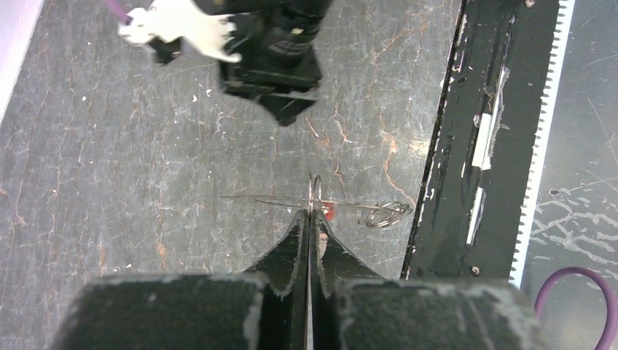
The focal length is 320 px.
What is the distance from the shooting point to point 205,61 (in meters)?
0.48

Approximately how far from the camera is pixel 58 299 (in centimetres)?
47.5

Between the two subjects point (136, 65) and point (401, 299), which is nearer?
point (401, 299)

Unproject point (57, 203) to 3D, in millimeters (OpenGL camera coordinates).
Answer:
(-410, -44, -498)

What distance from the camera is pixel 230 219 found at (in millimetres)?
442

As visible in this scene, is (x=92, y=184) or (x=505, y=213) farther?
(x=92, y=184)

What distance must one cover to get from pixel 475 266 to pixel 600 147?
8.00 inches

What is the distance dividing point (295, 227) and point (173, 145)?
41.4 centimetres

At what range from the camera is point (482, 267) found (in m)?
0.37

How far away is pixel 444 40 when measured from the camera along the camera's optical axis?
0.42m

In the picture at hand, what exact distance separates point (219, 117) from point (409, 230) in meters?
0.31

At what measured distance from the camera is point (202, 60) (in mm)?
484

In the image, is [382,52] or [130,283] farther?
[382,52]

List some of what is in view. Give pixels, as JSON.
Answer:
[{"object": "keyring", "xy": [313, 191]}, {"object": "red key", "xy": [329, 211]}]

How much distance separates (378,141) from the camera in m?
0.42

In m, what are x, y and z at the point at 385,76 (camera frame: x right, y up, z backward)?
(0.097, 0.135, -0.429)

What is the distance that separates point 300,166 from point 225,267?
0.17m

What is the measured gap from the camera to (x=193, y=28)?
0.791 ft
